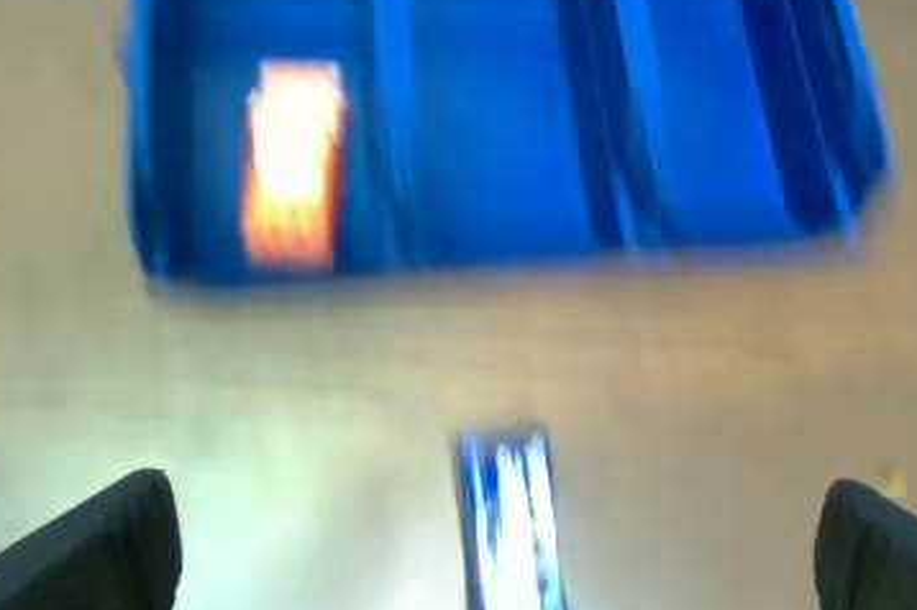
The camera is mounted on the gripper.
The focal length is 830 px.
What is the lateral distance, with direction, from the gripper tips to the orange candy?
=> My estimate is 4 inches left.
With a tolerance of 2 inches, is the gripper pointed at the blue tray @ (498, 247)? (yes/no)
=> No.
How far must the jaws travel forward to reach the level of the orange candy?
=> Still 9 inches.
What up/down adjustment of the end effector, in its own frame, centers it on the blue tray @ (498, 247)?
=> Shift 4 inches down.
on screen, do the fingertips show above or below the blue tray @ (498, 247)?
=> The fingertips appear below the blue tray @ (498, 247) in the image.
